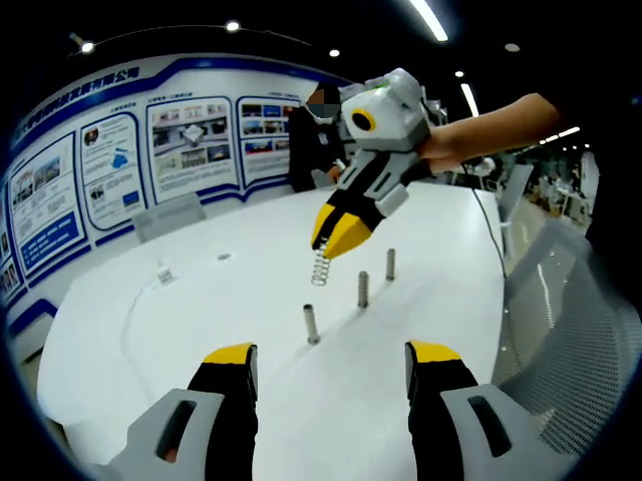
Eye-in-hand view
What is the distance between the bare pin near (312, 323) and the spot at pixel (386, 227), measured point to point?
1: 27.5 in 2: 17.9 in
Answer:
2: 17.9 in
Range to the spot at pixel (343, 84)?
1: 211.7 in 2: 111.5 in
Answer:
2: 111.5 in
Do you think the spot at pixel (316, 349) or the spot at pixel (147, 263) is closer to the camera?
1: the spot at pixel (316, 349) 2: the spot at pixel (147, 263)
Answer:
1: the spot at pixel (316, 349)
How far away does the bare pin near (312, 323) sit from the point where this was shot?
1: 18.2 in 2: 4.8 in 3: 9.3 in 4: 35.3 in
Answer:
3: 9.3 in
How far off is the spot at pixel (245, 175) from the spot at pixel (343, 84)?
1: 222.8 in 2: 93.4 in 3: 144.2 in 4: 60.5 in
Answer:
2: 93.4 in
